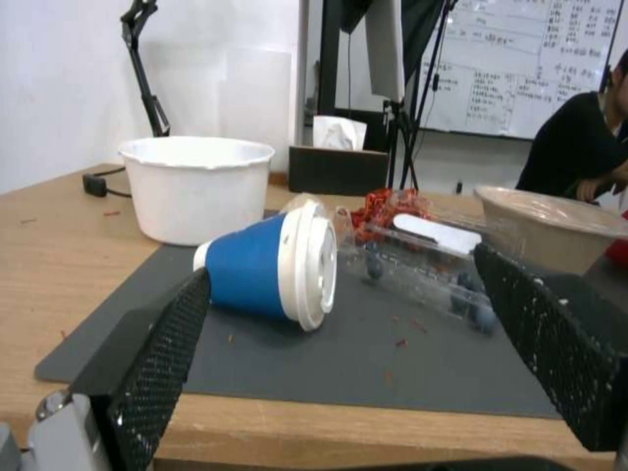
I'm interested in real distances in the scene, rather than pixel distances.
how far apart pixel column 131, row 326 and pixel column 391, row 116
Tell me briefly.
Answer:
Roughly 2.241 metres in a straight line.
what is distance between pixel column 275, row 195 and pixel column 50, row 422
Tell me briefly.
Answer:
Roughly 0.635 metres.
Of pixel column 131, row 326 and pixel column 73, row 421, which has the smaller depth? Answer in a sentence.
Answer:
I'd say pixel column 73, row 421.
